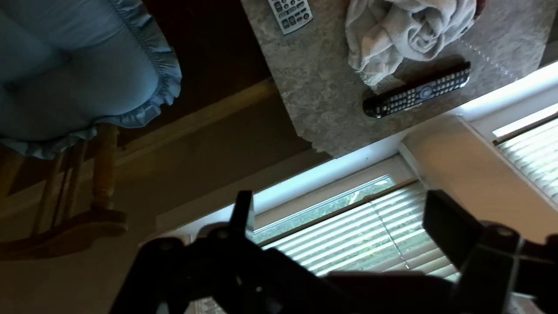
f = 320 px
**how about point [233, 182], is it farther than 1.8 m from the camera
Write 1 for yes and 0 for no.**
0

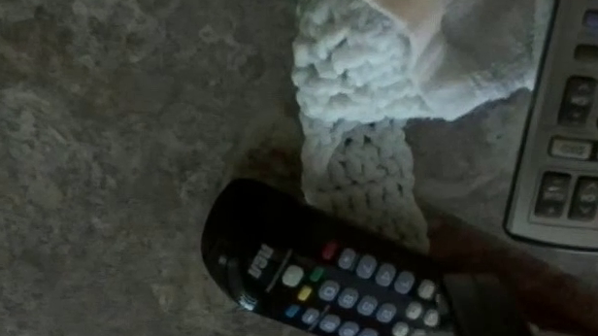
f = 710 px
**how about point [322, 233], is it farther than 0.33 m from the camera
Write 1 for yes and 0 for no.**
0

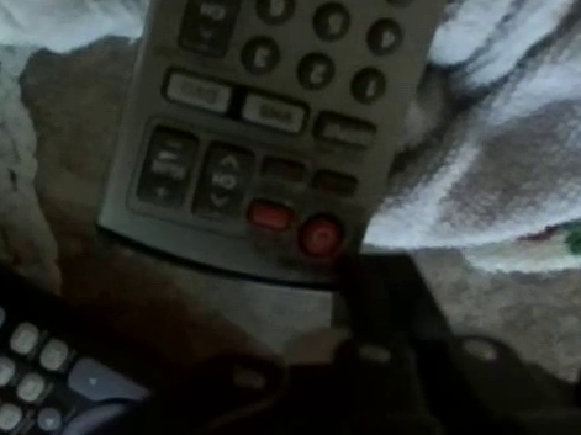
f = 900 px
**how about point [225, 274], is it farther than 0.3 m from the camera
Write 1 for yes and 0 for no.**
0

